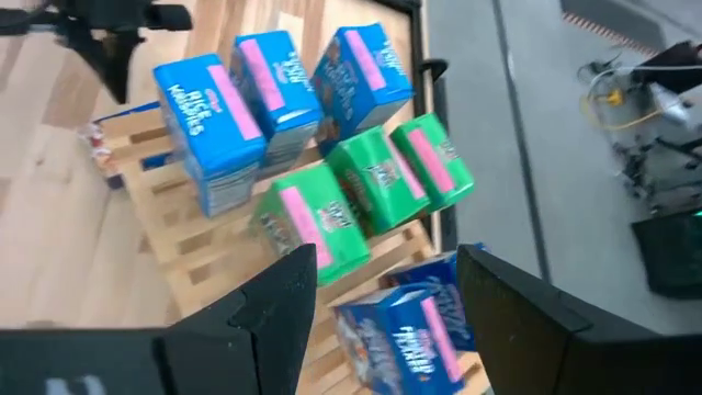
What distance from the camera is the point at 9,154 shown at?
0.402m

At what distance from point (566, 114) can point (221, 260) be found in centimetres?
274.7

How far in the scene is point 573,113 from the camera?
2478mm

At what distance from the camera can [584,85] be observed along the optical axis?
8.684 ft

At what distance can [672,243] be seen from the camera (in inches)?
82.90

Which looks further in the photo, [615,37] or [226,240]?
[615,37]

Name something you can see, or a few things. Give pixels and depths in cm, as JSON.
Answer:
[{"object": "slatted shelf", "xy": [187, 263], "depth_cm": 29.4}]

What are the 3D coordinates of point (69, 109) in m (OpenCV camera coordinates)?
(-0.359, -0.114, 0.442)

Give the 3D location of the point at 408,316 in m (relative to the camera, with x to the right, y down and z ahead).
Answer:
(0.038, 0.081, 0.245)

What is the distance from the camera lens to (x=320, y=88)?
334 millimetres

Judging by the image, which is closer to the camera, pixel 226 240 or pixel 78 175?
pixel 226 240

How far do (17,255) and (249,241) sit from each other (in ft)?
0.907

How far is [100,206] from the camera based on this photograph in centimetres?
42.5

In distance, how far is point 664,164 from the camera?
99.04 inches

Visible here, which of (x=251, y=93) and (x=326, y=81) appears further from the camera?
(x=326, y=81)

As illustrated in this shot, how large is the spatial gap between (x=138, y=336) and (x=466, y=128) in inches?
83.56

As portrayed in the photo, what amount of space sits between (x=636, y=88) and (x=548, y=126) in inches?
46.81

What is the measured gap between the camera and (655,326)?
2101 millimetres
